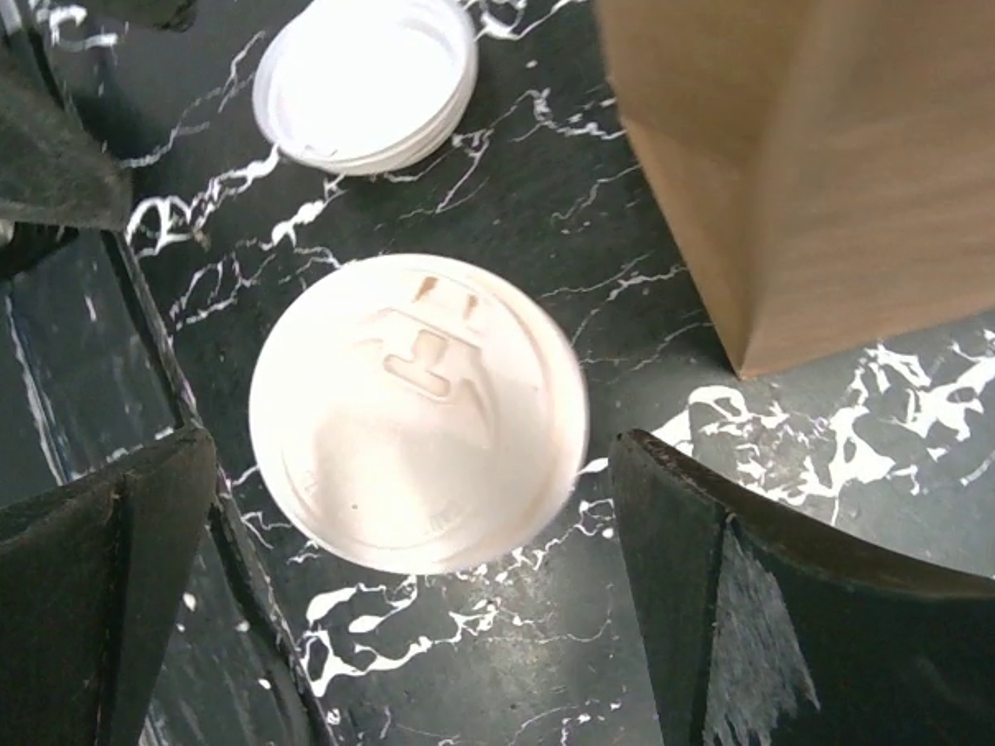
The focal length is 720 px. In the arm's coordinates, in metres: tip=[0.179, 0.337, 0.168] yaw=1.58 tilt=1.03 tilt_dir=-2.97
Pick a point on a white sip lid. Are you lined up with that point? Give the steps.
White sip lid: pixel (420, 404)
Going straight down, the gripper lands at: (446, 443)
Offset right in the picture ≈ -0.007 m
Offset up in the picture ≈ 0.010 m
Picture right, in the arm's axes = (cos(yaw), sin(yaw)) = (cos(1.58), sin(1.58)) = (-0.009, 1.000)
Picture up, in the arm's axes = (-sin(yaw), cos(yaw)) = (-1.000, -0.009)
Move = offset right × picture right + offset up × picture up = -0.007 × (-0.009, 1.000) + 0.010 × (-1.000, -0.009) = (-0.010, -0.007) m
Target = tip + move = (0.179, 0.337) + (-0.010, -0.007) = (0.169, 0.330) m
Length of the move = √((-0.010)² + (-0.007)²) = 0.012 m
Lined up (within 0.02 m)? 0.012 < 0.02, so yes
